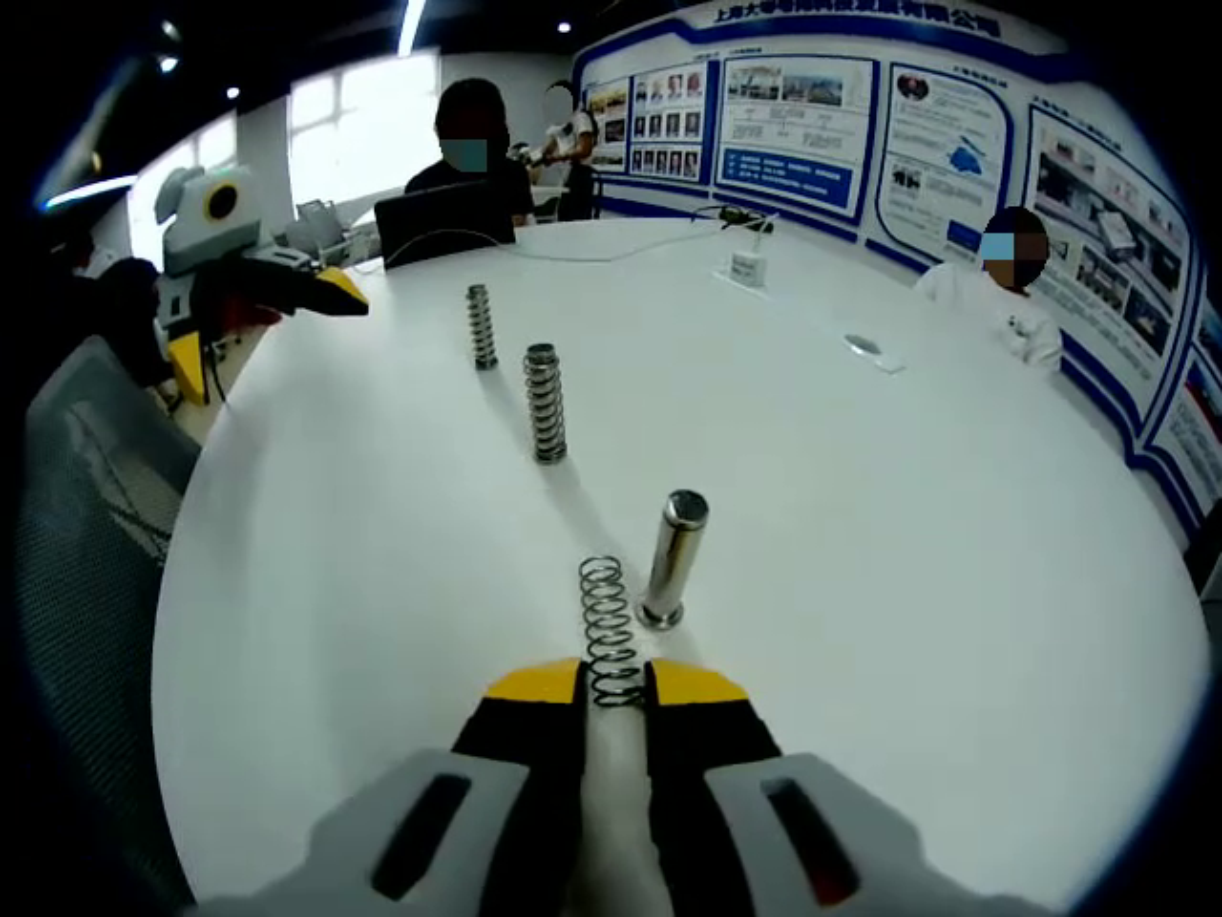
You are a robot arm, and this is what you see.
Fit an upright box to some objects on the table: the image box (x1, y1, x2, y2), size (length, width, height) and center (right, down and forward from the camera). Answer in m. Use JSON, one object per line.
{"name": "metal pin with spring", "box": [638, 491, 710, 630], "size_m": [0.012, 0.011, 0.057], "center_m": [0.018, 0.035, 0.114]}

